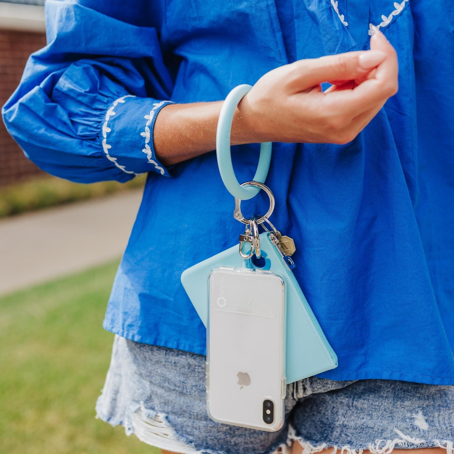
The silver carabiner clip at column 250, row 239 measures 1.8 cm across.
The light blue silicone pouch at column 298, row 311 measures 9.0 cm across.
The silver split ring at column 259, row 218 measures 3.8 cm across.
